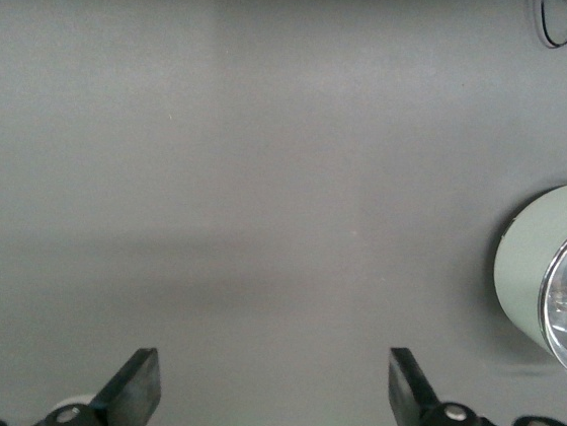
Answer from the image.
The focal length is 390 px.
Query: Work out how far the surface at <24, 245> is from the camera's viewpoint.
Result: 0.598 metres.
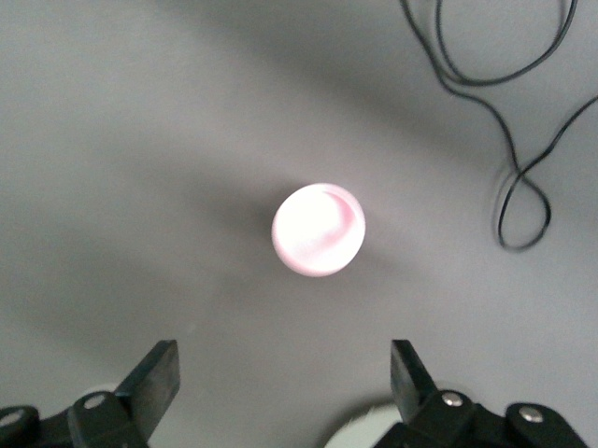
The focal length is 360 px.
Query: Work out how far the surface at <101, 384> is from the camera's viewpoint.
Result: 0.466 metres.
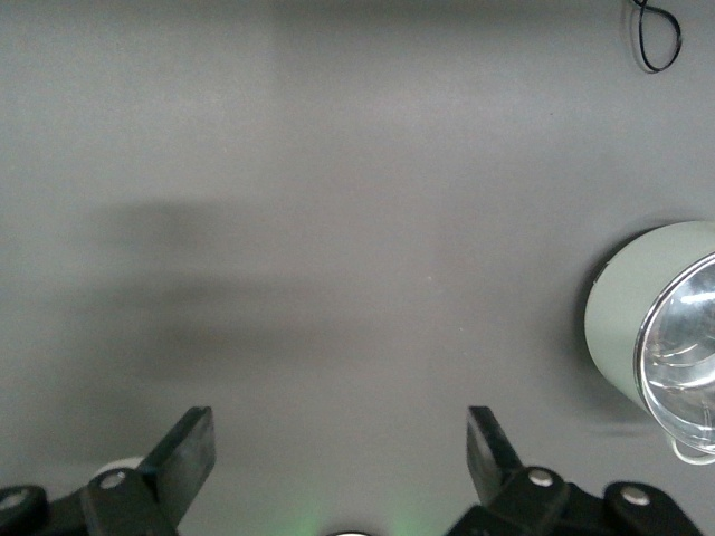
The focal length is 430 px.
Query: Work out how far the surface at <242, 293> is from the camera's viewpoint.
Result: 0.583 metres.
